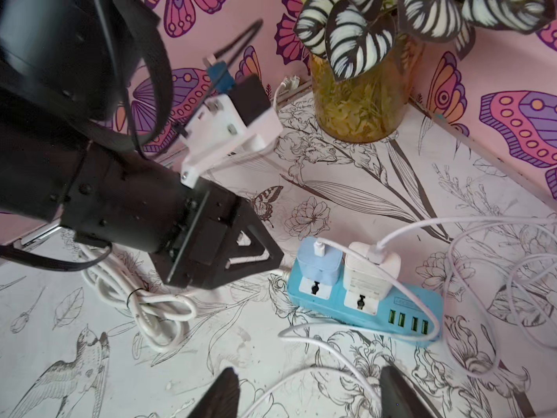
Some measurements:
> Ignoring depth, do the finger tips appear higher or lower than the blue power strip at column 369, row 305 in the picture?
lower
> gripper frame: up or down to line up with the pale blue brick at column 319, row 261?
down
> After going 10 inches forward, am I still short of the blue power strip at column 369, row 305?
no
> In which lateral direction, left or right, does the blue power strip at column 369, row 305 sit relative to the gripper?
right
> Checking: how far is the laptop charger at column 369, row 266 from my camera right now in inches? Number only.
9.1
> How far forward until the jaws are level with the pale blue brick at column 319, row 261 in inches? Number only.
6.0
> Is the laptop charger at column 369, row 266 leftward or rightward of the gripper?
right
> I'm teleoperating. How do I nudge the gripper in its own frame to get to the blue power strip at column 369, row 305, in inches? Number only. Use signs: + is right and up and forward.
2.4, -3.7, 5.8
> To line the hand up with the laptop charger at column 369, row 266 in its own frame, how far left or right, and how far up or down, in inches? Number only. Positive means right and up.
2.1, -1.6
